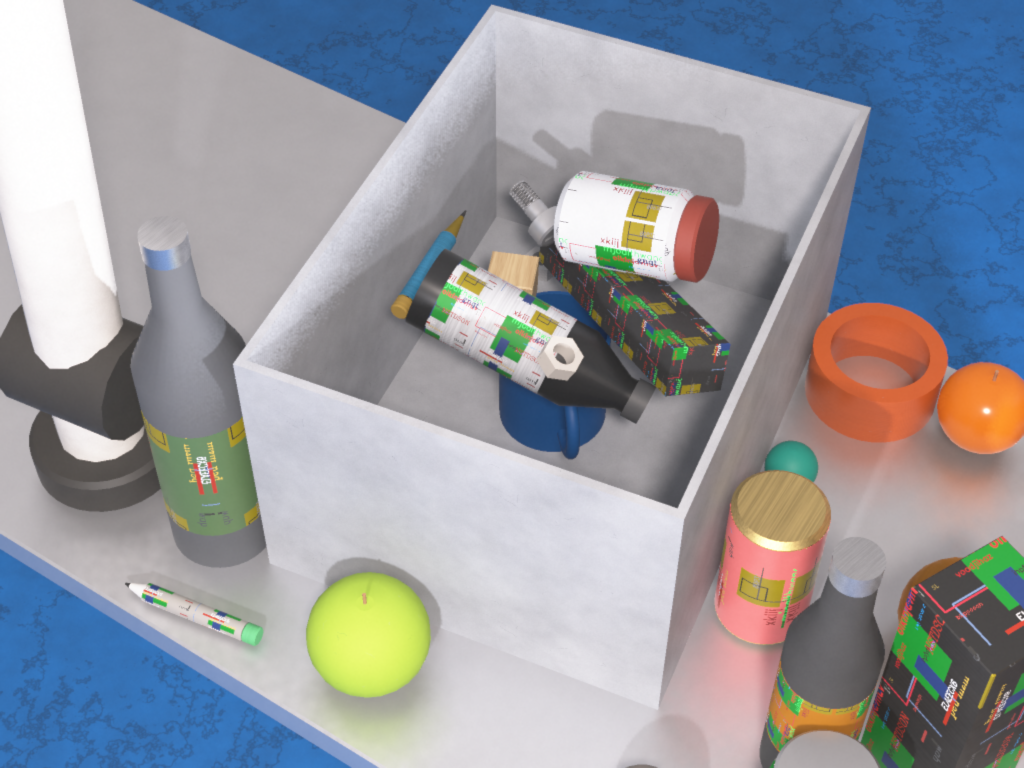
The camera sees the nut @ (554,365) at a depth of 45.0 inches.
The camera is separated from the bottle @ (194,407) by 43.1 inches.
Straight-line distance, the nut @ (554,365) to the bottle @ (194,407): 9.4 inches.
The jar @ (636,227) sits 46.6 inches from the camera.
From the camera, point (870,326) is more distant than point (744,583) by 7.8 inches.
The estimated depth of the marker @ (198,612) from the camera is 46.9 inches.
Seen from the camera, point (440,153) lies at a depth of 50.5 inches.
